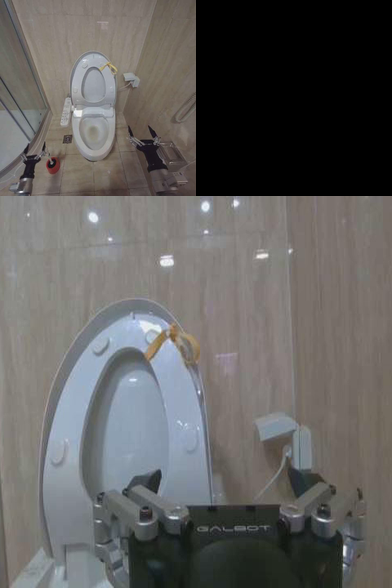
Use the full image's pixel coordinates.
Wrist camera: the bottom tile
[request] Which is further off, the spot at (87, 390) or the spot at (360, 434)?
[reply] The spot at (87, 390), by depth.
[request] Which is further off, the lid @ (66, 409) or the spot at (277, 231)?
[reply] The spot at (277, 231), by depth.
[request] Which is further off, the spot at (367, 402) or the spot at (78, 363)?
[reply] The spot at (78, 363), by depth.
